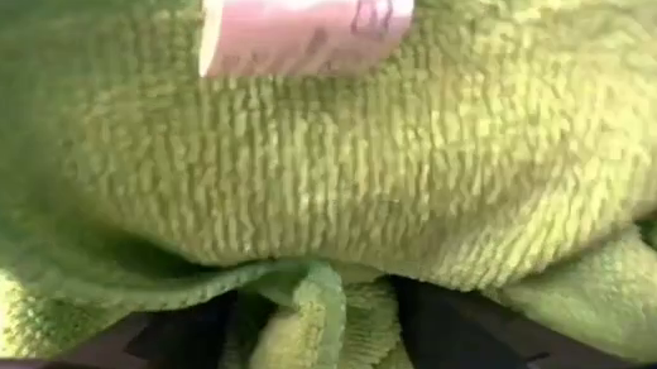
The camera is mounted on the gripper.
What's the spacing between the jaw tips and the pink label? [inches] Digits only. 3
